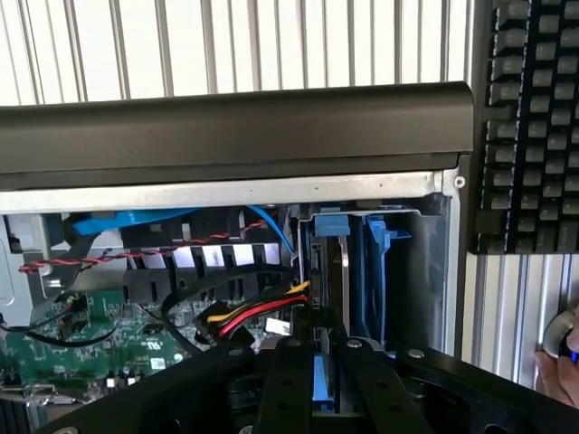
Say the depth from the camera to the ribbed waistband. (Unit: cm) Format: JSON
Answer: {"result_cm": null}
